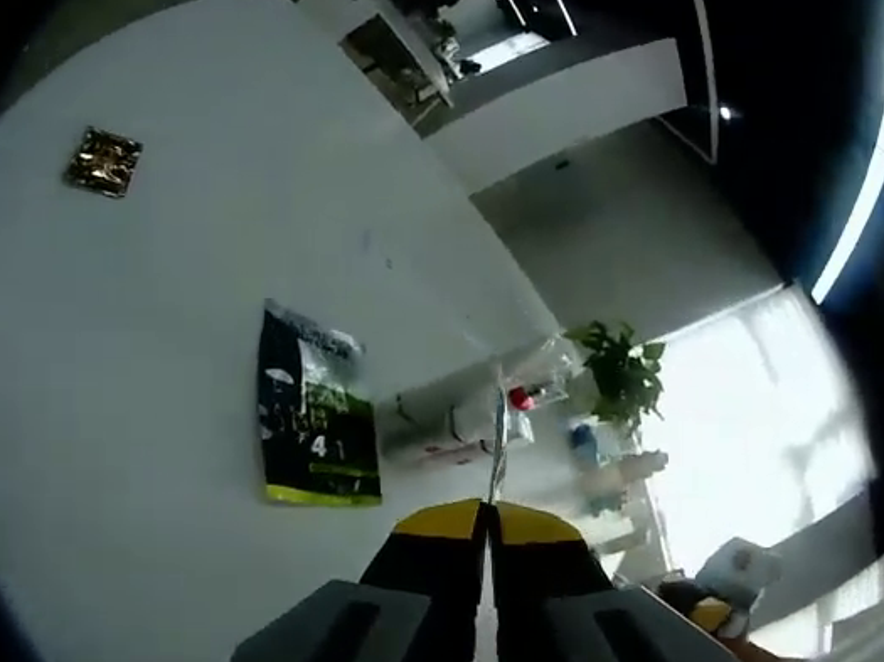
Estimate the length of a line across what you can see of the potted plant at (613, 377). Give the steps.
Physical span ~ 28.5 cm
Endpoints: (612, 421), (615, 331)
Apparent span = sqrt((615 - 612)**2 + (421 - 331)**2) = 90 px
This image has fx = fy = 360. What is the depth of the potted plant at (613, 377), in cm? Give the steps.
Distance from the camera = focal length * physical span / apparent span = 360 * 28.5 / 90 = 114.0 cm
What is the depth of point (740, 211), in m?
2.369
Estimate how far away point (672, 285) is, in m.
2.459
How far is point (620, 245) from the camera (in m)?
2.713
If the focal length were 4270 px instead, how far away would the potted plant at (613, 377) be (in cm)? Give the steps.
Distance from the camera = focal length * physical span / apparent span = 4270 * 28.5 / 90 = 1352.2 cm
